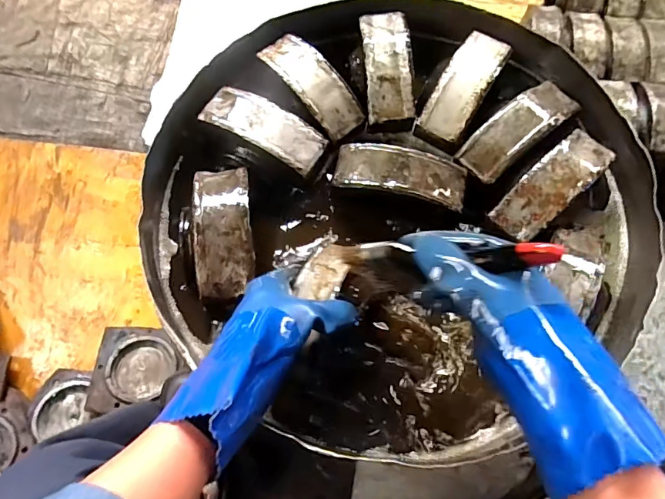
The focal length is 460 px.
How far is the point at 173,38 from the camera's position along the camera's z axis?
115.5 centimetres

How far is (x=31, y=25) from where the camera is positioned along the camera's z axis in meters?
1.233

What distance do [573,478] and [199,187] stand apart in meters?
0.444

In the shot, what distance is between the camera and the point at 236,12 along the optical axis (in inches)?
48.03

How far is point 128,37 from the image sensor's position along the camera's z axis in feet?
3.925

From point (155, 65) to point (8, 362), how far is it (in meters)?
0.752

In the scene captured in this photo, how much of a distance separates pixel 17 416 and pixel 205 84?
0.654m

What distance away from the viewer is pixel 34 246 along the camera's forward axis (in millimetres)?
996

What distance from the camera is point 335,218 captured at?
0.579m

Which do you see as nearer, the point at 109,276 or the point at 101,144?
the point at 109,276

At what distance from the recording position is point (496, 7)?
116.8cm

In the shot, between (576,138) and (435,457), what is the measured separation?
0.402m

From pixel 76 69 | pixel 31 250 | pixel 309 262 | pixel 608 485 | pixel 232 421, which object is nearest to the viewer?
pixel 608 485

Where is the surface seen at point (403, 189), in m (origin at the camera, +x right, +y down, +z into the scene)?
(0.083, -0.070, 0.528)

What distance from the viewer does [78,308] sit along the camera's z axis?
0.927m

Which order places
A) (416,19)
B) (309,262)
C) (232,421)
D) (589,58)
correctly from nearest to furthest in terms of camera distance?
1. (232,421)
2. (309,262)
3. (416,19)
4. (589,58)

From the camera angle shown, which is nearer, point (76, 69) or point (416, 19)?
point (416, 19)

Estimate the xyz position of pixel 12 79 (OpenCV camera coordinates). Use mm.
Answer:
(-834, -443, 1187)

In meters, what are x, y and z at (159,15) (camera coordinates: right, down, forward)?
(-0.458, -0.621, 1.207)

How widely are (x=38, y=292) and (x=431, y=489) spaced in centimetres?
86.1

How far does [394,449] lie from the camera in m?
0.483

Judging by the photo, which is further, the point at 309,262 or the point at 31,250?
the point at 31,250

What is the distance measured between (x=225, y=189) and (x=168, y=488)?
31.6cm
